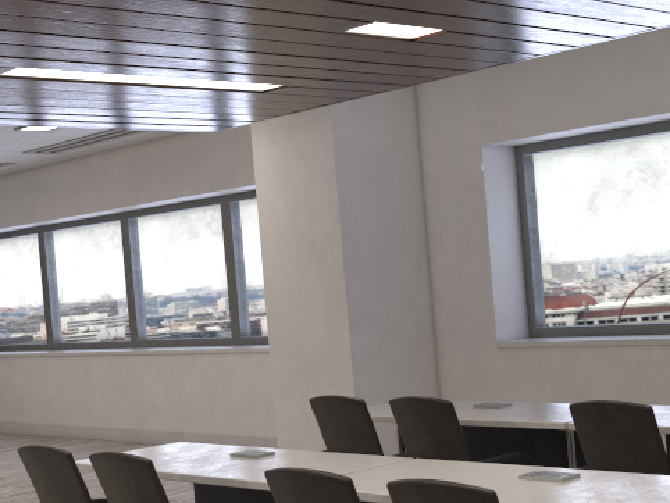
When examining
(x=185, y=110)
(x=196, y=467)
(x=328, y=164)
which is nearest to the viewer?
(x=196, y=467)

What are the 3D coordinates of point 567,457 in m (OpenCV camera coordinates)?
(1.12, 0.99, 5.85)

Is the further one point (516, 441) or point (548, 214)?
point (548, 214)

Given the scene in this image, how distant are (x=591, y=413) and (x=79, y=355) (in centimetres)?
923

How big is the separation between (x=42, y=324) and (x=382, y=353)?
674cm

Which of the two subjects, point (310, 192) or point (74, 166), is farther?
point (74, 166)

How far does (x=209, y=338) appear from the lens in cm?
1201

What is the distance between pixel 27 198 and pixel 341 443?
882 centimetres

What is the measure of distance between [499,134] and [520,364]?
1.64 m

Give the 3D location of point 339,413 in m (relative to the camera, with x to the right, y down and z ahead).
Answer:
(0.02, 0.74, 5.64)

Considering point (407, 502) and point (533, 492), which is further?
point (533, 492)

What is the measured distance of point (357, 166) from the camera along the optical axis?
885 centimetres

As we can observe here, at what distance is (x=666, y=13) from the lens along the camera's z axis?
5146mm

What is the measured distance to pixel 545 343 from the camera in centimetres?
847

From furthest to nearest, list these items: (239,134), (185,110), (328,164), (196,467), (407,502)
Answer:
(239,134) → (328,164) → (185,110) → (196,467) → (407,502)

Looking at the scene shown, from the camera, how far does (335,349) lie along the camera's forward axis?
8.79 meters

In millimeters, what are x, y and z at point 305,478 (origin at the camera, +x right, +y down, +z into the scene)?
(-85, 648, 3496)

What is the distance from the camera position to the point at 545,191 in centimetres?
896

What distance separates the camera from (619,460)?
15.0 ft

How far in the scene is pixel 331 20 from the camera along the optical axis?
15.7ft

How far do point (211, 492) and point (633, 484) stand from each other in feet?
7.72

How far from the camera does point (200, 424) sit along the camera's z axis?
37.9ft

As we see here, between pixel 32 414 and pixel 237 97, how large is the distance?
27.2 ft
